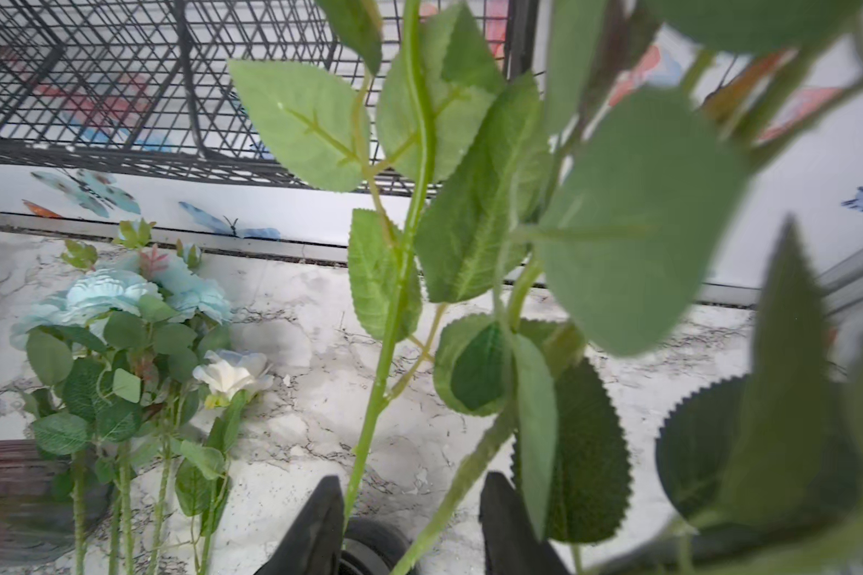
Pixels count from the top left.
[request] How far does the arm still need to advance before the fingertips are even with the leafy stem located at 412,42? Report lengths in centimeters.
[reply] around 4.2 cm
[request] how much do we shift the wrist sideways to center the fingers on the flower located at 237,371
Report lengths in centimeters.
[reply] left: 17.1 cm
[request] Teleop check — nudging the hand 10 cm forward, would it still be short of the flower located at 237,371? (Y/N)
[reply] Y
[request] Shift the hand to face the leafy stem located at 412,42: how much over and up or down? Report lengths in centimeters.
[reply] right: 0.1 cm; up: 9.8 cm
